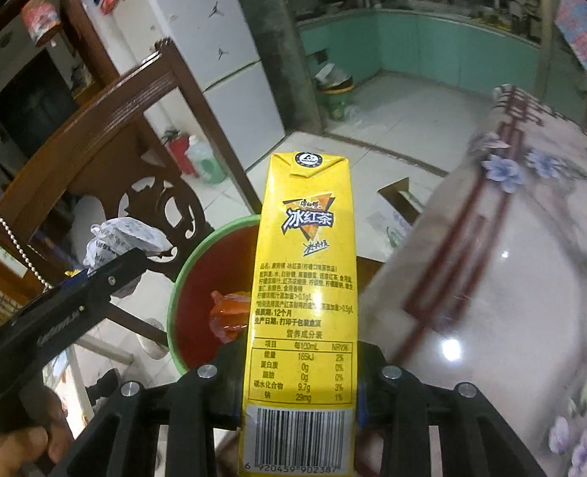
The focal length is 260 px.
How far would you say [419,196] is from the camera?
1172 millimetres

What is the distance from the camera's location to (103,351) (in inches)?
35.84

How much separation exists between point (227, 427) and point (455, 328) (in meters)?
0.164

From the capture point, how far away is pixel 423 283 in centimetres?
17.8

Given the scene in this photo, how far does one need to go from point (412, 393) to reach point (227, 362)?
0.062 metres

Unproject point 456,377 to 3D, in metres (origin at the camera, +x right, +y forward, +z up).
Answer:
(0.110, 0.131, -0.091)

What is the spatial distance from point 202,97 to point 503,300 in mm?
497

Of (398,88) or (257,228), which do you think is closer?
(257,228)

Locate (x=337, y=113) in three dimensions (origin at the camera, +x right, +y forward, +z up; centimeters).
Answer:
(30.8, 170.4, 90.6)

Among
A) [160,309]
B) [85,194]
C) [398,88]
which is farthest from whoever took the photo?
[398,88]

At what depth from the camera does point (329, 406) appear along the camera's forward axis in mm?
67

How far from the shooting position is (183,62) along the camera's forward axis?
0.334 metres

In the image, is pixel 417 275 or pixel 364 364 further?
pixel 417 275

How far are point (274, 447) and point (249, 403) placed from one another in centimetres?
1.6

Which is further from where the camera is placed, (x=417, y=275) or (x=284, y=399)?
(x=417, y=275)

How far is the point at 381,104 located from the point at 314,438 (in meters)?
2.182

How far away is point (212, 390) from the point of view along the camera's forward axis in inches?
2.67

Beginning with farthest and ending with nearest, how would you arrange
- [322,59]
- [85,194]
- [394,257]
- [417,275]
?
[322,59]
[85,194]
[394,257]
[417,275]

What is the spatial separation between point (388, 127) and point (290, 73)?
740 millimetres

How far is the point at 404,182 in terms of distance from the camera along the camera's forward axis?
3.288ft

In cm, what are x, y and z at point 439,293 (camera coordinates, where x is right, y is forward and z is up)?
(11.0, 17.0, -3.9)

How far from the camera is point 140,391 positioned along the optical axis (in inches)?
2.37

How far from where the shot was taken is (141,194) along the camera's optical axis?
37.1 centimetres
